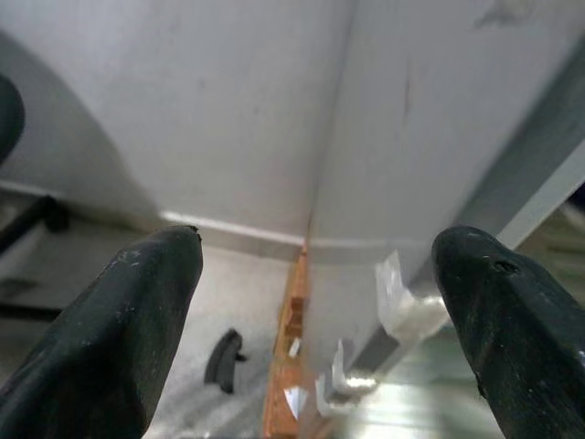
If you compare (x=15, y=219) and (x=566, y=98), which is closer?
(x=566, y=98)

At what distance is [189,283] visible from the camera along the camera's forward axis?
0.306 feet

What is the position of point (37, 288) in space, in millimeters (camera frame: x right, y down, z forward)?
(-583, 158, 841)

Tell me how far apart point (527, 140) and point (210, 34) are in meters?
0.554

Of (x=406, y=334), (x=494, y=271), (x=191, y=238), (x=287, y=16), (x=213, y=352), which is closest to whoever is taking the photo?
(x=494, y=271)

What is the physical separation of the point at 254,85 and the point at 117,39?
0.225m

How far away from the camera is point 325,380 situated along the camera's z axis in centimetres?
33.0

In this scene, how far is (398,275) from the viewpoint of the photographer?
169 millimetres

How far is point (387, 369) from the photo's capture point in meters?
0.227

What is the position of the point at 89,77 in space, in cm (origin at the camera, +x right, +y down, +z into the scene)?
(-35.9, -24.6, 64.6)

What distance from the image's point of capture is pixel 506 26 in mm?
111

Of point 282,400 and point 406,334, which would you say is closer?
point 406,334

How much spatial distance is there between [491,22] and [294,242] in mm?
775

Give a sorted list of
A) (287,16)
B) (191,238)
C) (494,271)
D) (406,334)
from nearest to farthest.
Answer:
1. (494,271)
2. (191,238)
3. (406,334)
4. (287,16)

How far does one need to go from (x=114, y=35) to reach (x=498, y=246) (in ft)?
2.180

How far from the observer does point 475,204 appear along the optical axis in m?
0.115

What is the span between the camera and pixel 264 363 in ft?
2.627

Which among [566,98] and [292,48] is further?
[292,48]

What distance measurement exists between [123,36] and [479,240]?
2.135ft

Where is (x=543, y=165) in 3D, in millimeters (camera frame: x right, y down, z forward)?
(66, -14, 100)

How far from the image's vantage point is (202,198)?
0.839 m

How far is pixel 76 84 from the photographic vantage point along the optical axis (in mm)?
662

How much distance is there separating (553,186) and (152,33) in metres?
0.615
